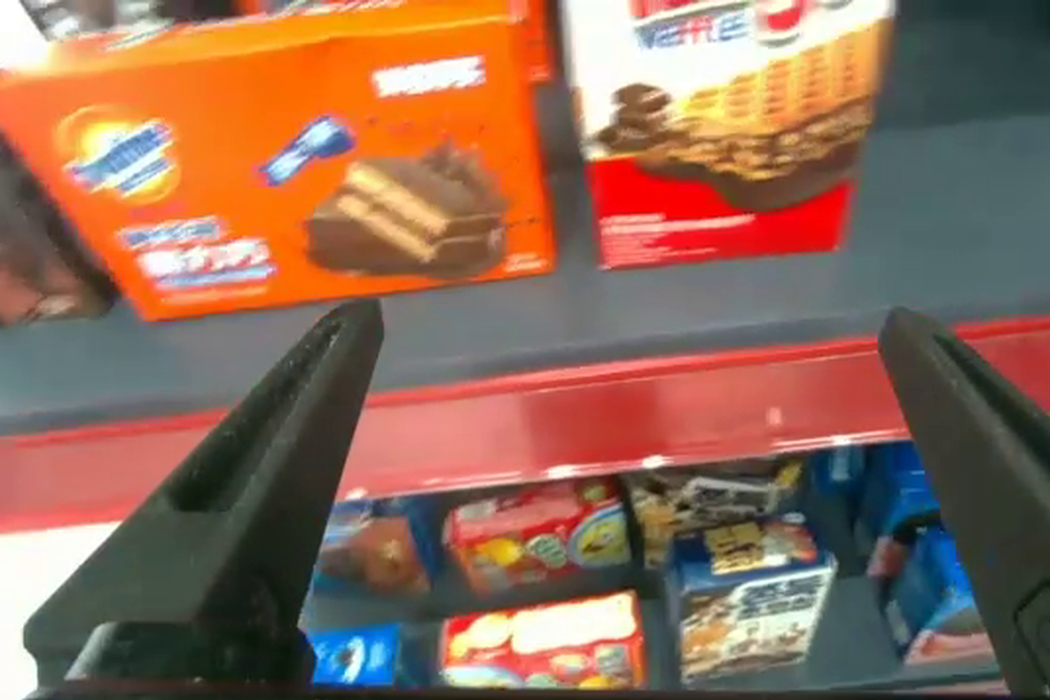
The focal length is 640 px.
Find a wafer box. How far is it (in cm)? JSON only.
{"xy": [725, 118], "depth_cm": 22.1}
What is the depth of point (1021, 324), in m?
0.23
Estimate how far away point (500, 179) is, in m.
0.23
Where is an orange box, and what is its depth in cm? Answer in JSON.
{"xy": [306, 167], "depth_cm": 23.0}
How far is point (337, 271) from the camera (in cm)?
26.3
